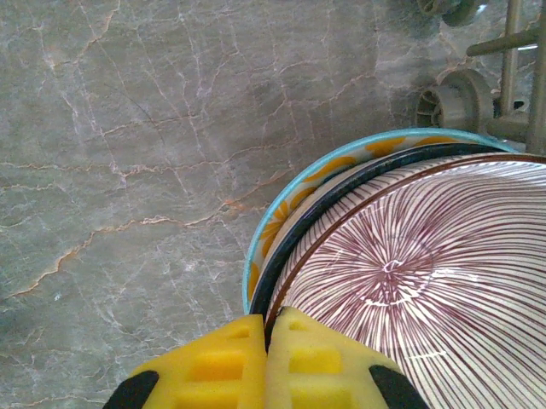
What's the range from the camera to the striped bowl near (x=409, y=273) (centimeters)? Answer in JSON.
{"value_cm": 13.9}

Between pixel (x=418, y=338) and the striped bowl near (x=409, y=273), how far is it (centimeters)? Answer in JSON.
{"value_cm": 2.7}

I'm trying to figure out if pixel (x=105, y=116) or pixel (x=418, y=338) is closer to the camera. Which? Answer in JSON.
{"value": "pixel (x=418, y=338)"}

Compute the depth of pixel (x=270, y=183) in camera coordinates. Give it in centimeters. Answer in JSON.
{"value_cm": 16.7}

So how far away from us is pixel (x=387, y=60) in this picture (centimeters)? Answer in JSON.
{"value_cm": 14.8}

